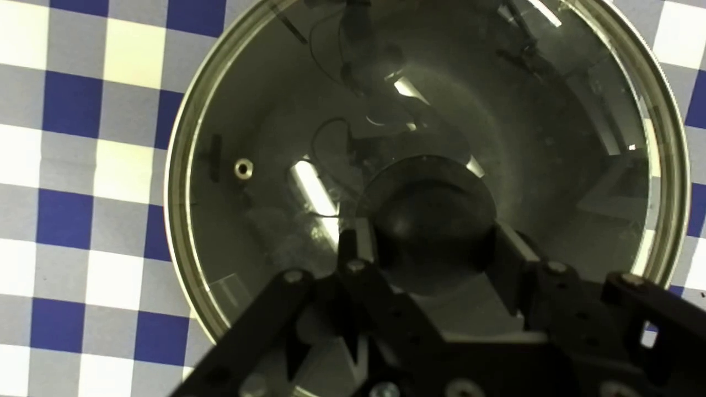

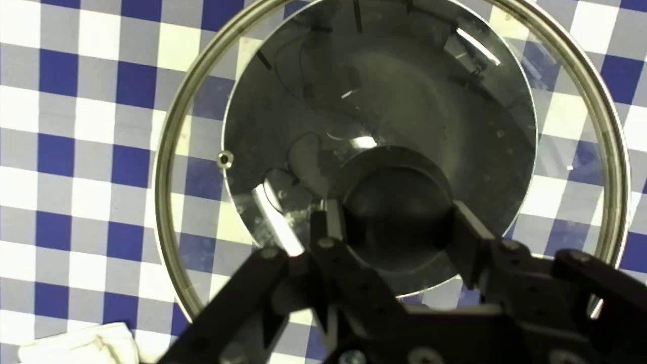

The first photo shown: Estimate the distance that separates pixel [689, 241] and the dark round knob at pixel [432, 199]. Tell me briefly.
Close to 313 mm.
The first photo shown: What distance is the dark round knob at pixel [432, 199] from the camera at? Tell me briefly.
Close to 154 mm.
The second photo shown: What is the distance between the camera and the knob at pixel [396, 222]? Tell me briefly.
It's 150 mm away.
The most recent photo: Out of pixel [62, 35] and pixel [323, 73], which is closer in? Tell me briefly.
Pretty sure it's pixel [323, 73].
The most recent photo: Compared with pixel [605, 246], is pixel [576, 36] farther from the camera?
yes
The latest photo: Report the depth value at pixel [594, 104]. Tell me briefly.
Depth: 193 mm.
